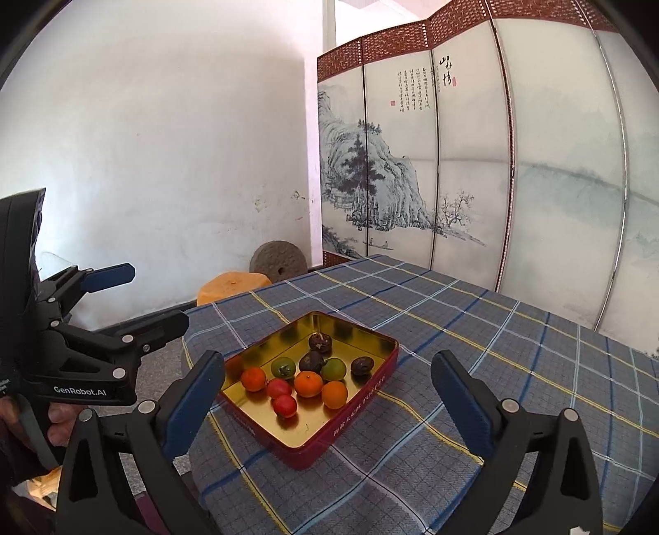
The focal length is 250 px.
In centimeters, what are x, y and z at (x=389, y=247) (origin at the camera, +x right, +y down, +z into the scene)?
(37.6, -21.0, 153.8)

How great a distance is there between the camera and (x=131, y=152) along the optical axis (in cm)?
106.9

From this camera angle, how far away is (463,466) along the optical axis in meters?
0.202

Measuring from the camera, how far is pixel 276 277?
1.873 meters

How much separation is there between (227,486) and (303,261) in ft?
6.028

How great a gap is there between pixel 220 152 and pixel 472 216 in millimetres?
1545

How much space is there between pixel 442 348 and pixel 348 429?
236 mm

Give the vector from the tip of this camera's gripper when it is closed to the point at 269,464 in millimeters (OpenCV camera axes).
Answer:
(-67, 169, 98)

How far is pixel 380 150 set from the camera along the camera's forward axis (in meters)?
1.365

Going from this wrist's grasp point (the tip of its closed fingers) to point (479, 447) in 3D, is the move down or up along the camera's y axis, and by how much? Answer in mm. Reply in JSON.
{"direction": "down", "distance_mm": 18}

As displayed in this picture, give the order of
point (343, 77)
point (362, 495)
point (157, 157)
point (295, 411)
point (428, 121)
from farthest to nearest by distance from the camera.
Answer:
point (343, 77), point (157, 157), point (428, 121), point (295, 411), point (362, 495)

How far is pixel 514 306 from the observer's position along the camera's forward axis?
0.533 metres

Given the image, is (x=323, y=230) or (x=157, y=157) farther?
(x=323, y=230)

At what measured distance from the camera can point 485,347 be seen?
1.325ft

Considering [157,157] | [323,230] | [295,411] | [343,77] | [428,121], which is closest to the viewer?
[295,411]

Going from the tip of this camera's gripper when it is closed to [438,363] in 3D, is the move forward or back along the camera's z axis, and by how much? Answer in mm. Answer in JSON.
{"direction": "back", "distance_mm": 33}

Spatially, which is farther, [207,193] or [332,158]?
[332,158]

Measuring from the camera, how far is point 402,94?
43.42 inches

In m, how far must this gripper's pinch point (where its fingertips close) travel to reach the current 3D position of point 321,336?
0.299

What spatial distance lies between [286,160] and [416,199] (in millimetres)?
1024

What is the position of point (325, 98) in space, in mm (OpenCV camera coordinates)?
(-25, -1348, 1529)

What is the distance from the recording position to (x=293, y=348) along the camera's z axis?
1.420ft

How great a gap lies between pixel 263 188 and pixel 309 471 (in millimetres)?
1791

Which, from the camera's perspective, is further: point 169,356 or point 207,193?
point 207,193

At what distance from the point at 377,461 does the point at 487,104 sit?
120.6cm

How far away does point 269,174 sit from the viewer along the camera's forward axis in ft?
5.589

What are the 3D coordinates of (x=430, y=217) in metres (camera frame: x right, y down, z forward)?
(0.548, -0.342, 1.262)
